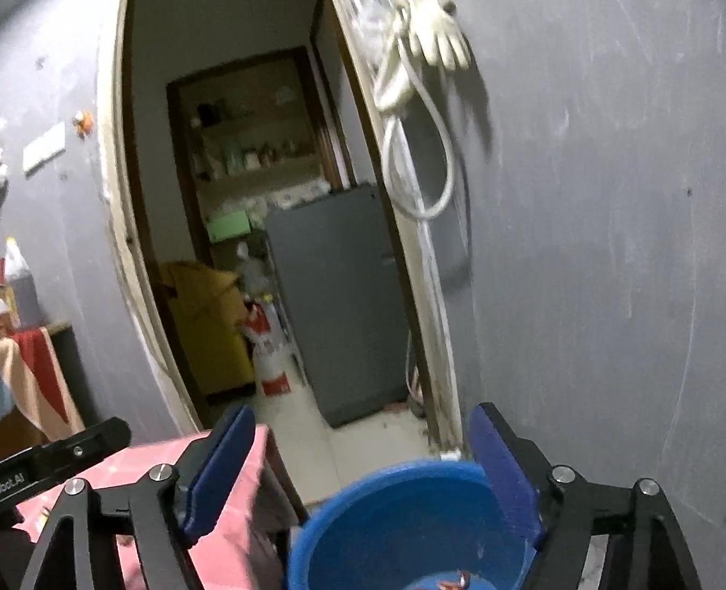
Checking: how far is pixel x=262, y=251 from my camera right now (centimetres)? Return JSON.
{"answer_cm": 163.2}
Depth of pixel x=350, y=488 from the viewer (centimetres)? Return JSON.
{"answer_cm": 37.4}
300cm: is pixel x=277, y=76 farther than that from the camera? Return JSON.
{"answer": false}
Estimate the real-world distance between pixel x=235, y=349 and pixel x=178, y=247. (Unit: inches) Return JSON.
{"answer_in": 28.9}
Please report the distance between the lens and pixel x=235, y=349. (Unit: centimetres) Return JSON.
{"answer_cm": 164.2}
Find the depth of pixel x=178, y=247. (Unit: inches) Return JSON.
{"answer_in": 69.4}
